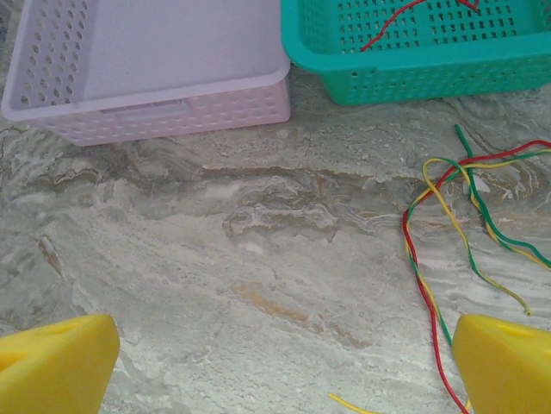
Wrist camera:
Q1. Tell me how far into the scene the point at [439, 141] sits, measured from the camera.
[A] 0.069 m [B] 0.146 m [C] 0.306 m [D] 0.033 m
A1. C

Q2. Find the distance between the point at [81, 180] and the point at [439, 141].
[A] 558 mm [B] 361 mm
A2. B

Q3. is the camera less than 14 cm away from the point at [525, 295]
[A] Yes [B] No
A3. B

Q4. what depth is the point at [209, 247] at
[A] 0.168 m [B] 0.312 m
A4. B

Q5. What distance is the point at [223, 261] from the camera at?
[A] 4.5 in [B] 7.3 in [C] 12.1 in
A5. C

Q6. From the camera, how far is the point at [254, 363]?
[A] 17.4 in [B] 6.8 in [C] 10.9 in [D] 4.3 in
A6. C

